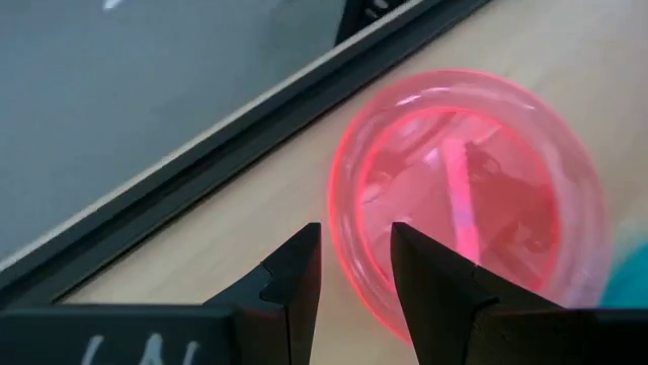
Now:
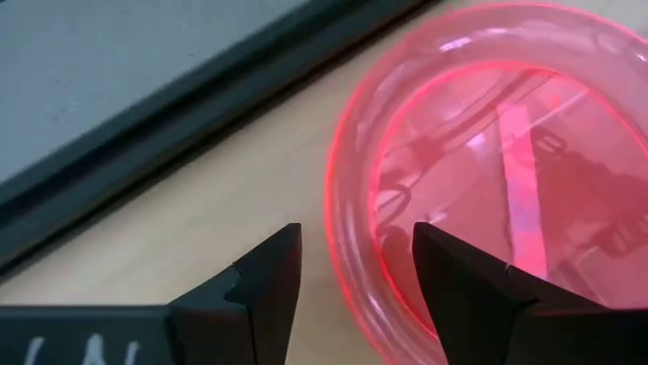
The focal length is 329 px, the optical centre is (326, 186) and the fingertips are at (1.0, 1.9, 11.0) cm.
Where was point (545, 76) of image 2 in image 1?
[471, 115]
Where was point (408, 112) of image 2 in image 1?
[382, 143]
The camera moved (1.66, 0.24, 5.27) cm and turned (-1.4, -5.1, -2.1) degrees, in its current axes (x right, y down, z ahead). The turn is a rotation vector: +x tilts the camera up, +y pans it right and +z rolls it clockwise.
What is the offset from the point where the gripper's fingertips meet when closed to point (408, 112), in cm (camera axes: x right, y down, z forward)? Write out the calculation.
Match in image 1: (382, 143)
Lens distortion: small
With the camera's turn undone = (382, 143) rotated by (1.4, 5.1, 2.1) degrees = (415, 137)
Parallax in y = 137 − 112 = 25 px
Pixels from centre = 137 − 186 = -49 px
Depth = (focal length × move down − pixels from centre × move ahead) ÷ parallax = (329 × 0.24 − (-49) × 5.27) ÷ 25 = (78.96 − (-258.23)) ÷ 25 = 337.19 ÷ 25 = 13.5 cm
Right of the camera = (x − centre x) × depth ÷ focal length = (408 − 326) × 13.5 ÷ 329 = 3.4 cm
Down from the camera = (y − centre y) × depth ÷ focal length = (112 − 186) × 13.5 ÷ 329 = -3.0 cm
From the fingertips = (right, down, depth) − fingertips = (3.4, -3.0, 13.5) − (1.0, 1.9, 11.0) = (2.4, -4.9, 2.5) cm
If I closed now, would that point be between the fingertips? no
